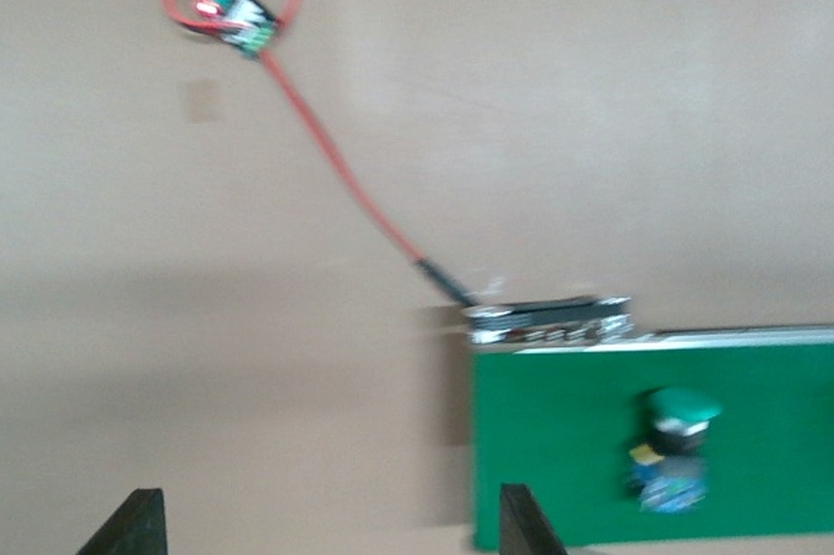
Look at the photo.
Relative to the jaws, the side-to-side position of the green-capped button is 8.9in to the right.
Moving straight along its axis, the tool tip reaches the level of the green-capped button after 8.8in.
